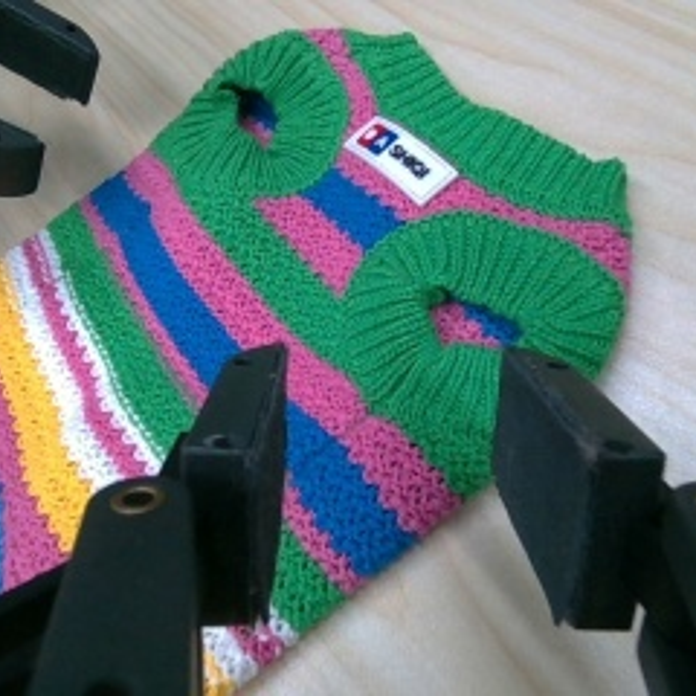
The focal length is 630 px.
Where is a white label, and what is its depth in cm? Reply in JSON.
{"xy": [378, 143], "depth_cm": 18.3}
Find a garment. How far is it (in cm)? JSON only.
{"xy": [250, 242], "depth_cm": 18.2}
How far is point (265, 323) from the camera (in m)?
0.173
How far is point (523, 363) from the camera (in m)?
0.095
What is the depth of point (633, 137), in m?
0.172
